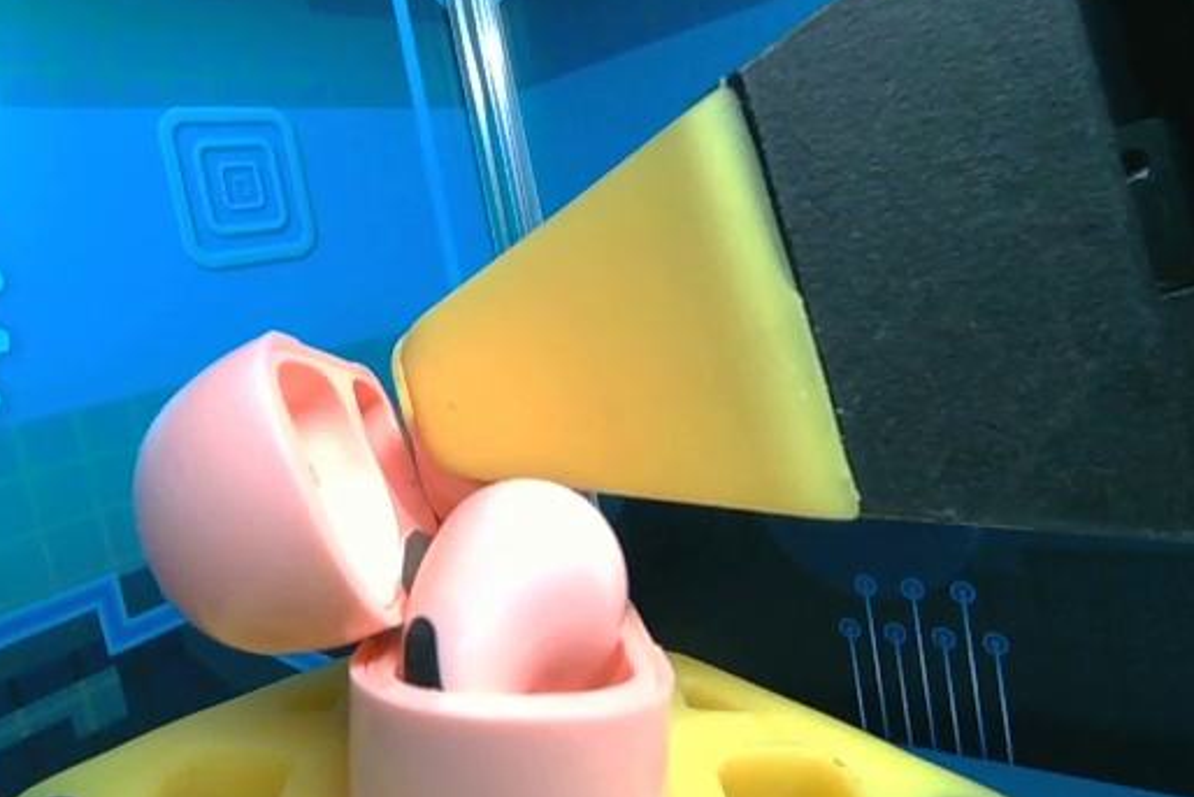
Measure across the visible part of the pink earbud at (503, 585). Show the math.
Actual size ≈ 1.5 cm
Opposite edges: (412, 585), (626, 585)
Size in the image = 626 − 412 = 214 px
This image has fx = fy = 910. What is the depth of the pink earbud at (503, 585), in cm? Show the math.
Depth = focal length × actual size ÷ size in the image = 910 × 1.5 ÷ 214 = 6.4 cm
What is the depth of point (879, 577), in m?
0.719
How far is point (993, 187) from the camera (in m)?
0.071
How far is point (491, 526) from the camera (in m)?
0.062
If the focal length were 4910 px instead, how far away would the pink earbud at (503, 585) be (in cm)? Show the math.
Depth = focal length × actual size ÷ size in the image = 4910 × 1.5 ÷ 214 = 34.4 cm
